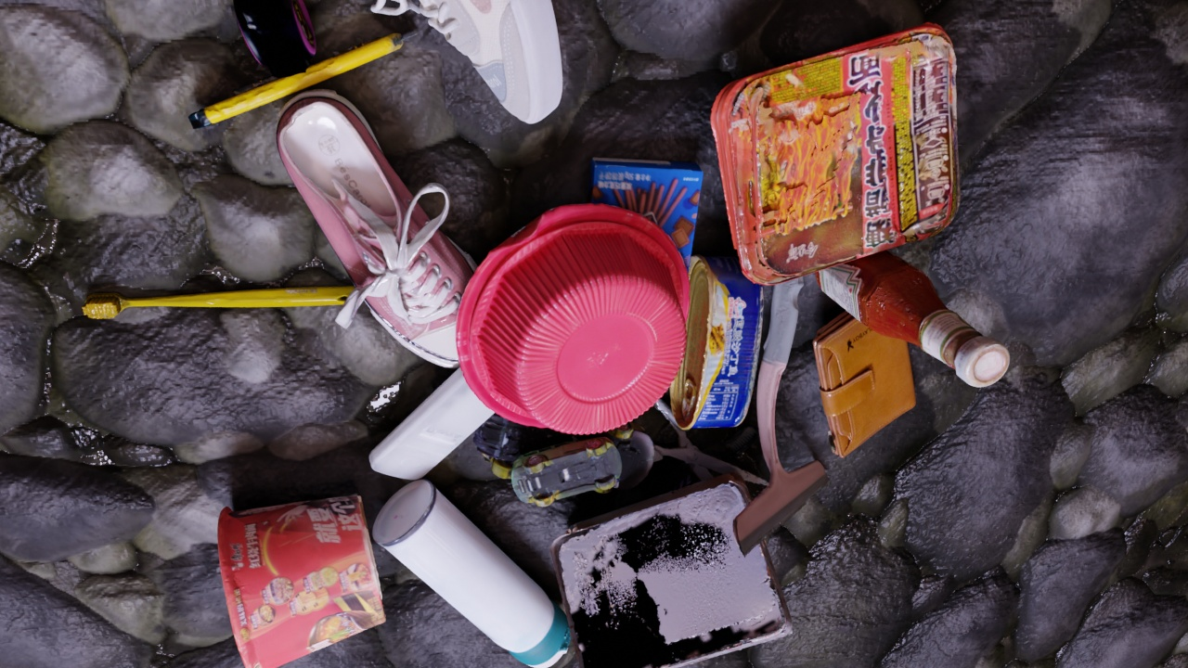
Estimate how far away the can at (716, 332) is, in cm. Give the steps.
Endpoints: (733, 258), (705, 428)
True span ≈ 14.3 cm
Span in the image = √((733 − 705)² + (428 − 258)²) = 172 px
Focal length ≈ 850 px
Depth = focal length × true span ÷ span in the image = 850 × 14.3 ÷ 172 = 70.7 cm
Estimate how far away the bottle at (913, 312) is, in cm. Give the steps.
Endpoints: (825, 268), (1004, 374)
True span ≈ 15.9 cm
Span in the image = √((1004 − 825)² + (374 − 268)²) = 208 px
Depth = focal length × true span ÷ span in the image = 850 × 15.9 ÷ 208 = 65.0 cm
